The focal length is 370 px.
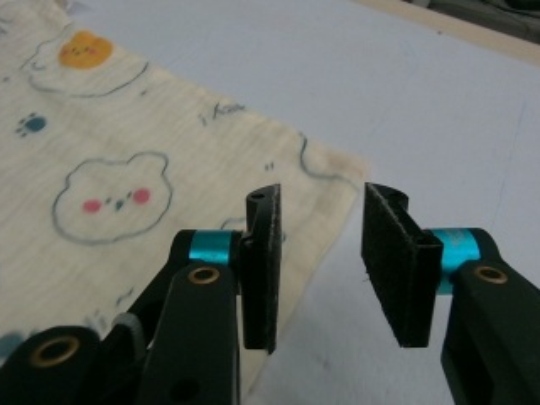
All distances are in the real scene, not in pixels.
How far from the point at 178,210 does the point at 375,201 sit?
101 mm

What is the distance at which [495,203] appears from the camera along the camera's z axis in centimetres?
17.5

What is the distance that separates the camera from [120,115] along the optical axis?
204mm

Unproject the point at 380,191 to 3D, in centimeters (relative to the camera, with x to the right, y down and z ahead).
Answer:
(2.9, -0.3, 9.6)

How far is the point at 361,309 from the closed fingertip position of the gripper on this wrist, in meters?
0.053

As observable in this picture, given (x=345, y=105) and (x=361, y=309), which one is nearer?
(x=361, y=309)

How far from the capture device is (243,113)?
0.681 feet

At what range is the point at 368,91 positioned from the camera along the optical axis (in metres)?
0.223

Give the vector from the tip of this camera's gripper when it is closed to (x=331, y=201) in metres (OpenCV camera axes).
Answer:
(0.016, -0.007, 0.062)

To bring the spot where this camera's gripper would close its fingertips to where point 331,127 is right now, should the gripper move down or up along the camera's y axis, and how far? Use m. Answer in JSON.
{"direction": "up", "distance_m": 0.048}

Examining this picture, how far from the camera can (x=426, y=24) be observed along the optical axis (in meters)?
0.276

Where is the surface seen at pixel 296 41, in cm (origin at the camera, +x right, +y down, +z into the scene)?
(1.8, -11.2, 25.3)

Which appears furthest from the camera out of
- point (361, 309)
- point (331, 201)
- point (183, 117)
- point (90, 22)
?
point (90, 22)

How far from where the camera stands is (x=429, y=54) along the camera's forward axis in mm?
249

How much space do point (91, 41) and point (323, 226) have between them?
20.0 cm

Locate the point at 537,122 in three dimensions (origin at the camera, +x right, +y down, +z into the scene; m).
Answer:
(0.160, -0.048, 0.212)

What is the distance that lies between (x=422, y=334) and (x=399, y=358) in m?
0.063

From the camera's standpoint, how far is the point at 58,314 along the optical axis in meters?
0.140

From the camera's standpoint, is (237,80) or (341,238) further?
(237,80)

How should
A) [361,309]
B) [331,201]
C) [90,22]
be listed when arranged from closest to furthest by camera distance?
1. [361,309]
2. [331,201]
3. [90,22]

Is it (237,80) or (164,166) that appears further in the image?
(237,80)

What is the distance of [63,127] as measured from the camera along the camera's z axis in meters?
0.197

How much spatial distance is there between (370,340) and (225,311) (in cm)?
9.4

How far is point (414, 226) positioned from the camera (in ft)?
0.257

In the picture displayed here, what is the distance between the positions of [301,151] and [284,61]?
0.080 m

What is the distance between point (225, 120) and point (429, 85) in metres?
0.132

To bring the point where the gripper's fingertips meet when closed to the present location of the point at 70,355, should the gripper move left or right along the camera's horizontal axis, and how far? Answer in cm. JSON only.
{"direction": "left", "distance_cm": 4.3}
